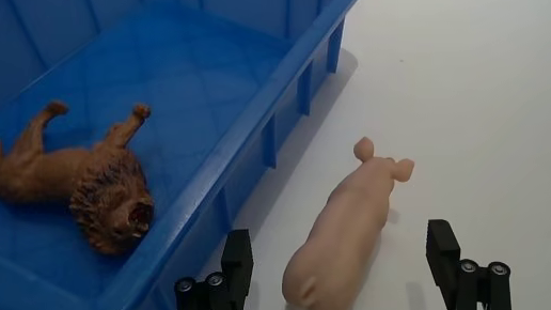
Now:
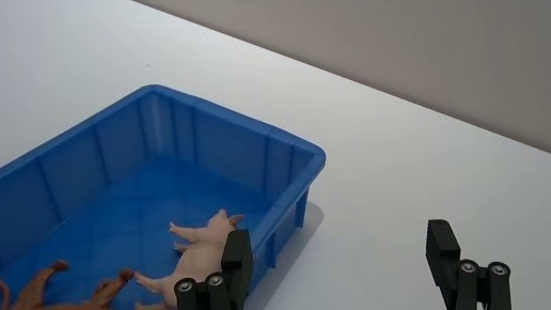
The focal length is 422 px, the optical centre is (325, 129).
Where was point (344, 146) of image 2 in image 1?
out of view
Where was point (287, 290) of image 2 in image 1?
[327, 135]
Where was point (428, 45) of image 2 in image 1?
out of view
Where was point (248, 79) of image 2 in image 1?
out of view
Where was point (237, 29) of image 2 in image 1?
out of view
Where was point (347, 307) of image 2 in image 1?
[396, 150]
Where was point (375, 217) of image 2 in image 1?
[413, 61]
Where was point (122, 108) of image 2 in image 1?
out of view
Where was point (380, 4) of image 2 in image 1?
out of view
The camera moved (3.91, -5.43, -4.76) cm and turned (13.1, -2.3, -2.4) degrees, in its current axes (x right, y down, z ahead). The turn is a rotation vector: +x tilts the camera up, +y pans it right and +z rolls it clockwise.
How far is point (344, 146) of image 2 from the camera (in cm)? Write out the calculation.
Same point in image 1: out of view, so can't triangulate
Estimated depth ≈ 46.1 cm
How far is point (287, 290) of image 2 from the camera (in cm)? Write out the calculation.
Same point in image 1: (327, 135)
Lens distortion: small
Corrected for the turn = (327, 135) rotated by (-13.1, 2.3, 2.4) degrees = (342, 234)
Disparity in y = 234 − 290 = -56 px
Pixels from centre = 234 − 129 = 105 px
Depth = (focal length × move down − pixels from centre × move ahead) / disparity = (422 × (-5.43) − 105 × (-4.76)) / (-56) = (-2291.46 − (-499.8)) / (-56) = -1791.66 / (-56) = 32.0 cm
